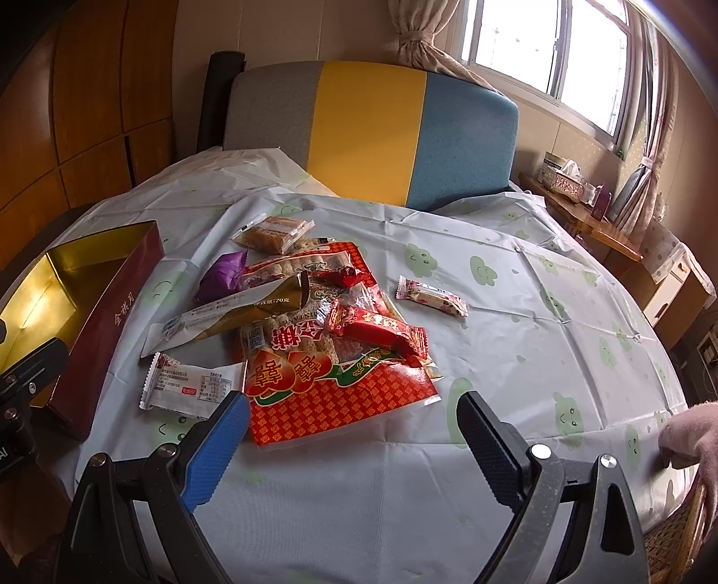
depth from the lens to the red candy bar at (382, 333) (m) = 0.205
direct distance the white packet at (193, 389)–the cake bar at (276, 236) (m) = 0.202
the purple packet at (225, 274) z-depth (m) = 0.239
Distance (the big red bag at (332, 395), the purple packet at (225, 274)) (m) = 0.152
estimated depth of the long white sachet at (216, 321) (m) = 0.205
